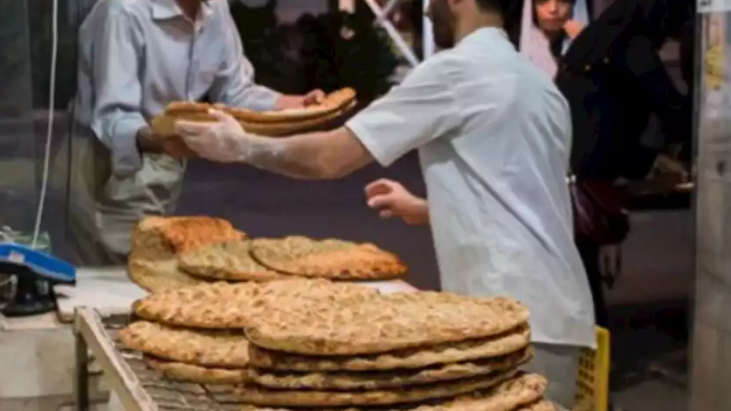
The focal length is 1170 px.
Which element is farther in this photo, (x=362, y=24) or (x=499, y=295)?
(x=362, y=24)

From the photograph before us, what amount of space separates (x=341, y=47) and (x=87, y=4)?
3382 mm

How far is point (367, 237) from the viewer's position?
6361 millimetres

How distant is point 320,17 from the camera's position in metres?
7.86

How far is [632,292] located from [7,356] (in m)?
4.03

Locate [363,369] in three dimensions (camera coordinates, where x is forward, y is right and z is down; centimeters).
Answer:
(108, 0, 15)

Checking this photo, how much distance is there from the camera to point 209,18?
2.69 m

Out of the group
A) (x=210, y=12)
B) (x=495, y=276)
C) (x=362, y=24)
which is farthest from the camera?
(x=362, y=24)

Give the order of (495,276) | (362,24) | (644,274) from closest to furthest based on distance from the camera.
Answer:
(495,276)
(644,274)
(362,24)

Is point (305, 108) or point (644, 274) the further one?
point (644, 274)

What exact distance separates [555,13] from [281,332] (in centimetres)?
280

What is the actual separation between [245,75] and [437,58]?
102 centimetres

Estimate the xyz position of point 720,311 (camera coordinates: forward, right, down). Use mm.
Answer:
(3026, 916, 273)

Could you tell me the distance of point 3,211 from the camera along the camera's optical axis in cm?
325

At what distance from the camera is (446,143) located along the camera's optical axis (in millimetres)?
1920

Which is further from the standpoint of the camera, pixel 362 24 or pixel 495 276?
pixel 362 24

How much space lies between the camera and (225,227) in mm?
2217

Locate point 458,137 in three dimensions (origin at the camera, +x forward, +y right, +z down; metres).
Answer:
(1.90, 0.15, -0.11)

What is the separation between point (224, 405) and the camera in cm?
135

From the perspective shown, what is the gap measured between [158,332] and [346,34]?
6.59 m

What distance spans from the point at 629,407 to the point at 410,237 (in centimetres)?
268

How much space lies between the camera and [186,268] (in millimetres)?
1932

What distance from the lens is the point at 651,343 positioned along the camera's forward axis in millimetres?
4614
